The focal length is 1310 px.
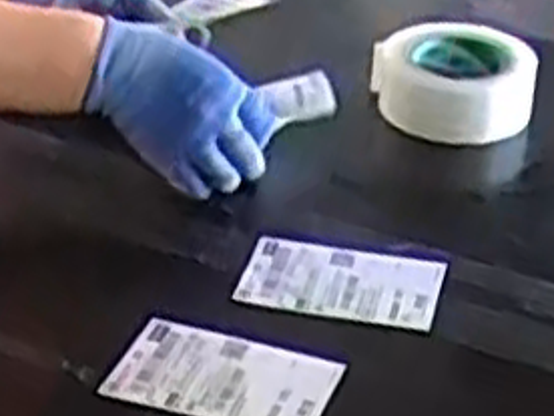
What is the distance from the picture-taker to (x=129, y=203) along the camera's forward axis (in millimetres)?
1099

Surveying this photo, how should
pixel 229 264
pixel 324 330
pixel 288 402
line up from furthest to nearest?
pixel 229 264 > pixel 324 330 > pixel 288 402

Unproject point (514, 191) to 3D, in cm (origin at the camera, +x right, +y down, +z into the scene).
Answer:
(24.9, -1.7, 136.1)

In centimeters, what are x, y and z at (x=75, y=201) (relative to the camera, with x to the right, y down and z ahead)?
(-16.9, -0.5, 112.1)

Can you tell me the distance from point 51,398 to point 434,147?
70.5 cm

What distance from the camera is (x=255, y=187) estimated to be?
1.13 meters

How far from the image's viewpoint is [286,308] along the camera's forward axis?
99.5cm

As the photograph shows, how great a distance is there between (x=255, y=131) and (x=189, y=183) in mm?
77

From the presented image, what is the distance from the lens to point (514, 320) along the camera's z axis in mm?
1001

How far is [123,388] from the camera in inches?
34.28

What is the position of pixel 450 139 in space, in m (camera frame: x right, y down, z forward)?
(0.191, -0.075, 1.438)

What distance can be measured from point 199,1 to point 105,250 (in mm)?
447

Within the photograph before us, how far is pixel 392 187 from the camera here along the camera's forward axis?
150.2cm

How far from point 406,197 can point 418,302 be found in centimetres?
51.7

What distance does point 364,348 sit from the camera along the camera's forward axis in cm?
94.0

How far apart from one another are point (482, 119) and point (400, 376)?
0.57 metres

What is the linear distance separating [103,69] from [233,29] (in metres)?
0.57

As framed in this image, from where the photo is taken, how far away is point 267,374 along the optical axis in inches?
35.56

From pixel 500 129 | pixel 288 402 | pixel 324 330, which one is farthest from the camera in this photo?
pixel 500 129

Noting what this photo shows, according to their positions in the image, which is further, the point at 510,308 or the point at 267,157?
the point at 267,157

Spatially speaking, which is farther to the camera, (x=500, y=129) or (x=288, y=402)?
(x=500, y=129)

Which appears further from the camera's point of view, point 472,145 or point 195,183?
point 472,145

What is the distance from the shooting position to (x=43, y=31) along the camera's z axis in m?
1.02
